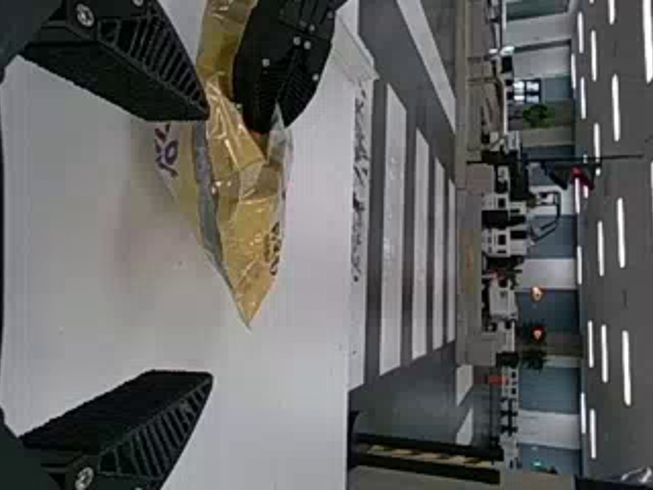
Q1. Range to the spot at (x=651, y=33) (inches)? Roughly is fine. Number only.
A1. 215

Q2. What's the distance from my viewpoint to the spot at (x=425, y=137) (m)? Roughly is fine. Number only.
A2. 4.61

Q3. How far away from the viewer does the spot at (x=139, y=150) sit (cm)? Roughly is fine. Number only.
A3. 36

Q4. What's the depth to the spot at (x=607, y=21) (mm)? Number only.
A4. 7902

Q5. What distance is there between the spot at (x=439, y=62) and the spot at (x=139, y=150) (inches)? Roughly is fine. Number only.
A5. 222

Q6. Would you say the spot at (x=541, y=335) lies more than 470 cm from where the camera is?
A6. Yes

